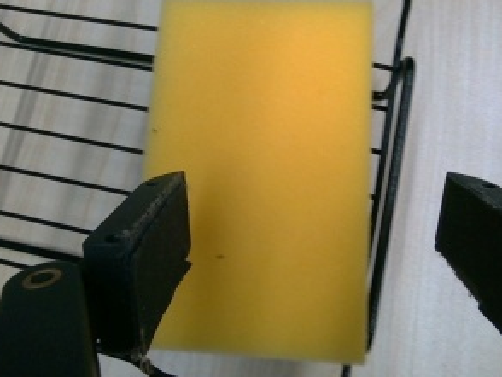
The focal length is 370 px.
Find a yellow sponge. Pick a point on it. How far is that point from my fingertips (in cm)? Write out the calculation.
Where the fingertips would meet: at (313, 197), depth ≈ 11.4 cm
Yellow sponge: at (260, 110), depth ≈ 11.5 cm
Ahead = object depth - fingertip depth = 11.5 - 11.4 = 0.1 cm
Right of the fingertips ≈ -1.6 cm
Down from the fingertips ≈ -2.7 cm
Distance = sqrt(ahead^2 + right^2 + down^2) = sqrt(0.1^2 + (-1.6)^2 + (-2.7)^2) = 3.1 cm
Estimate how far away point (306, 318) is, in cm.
10.6
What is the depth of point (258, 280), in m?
0.11
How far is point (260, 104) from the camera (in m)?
0.12
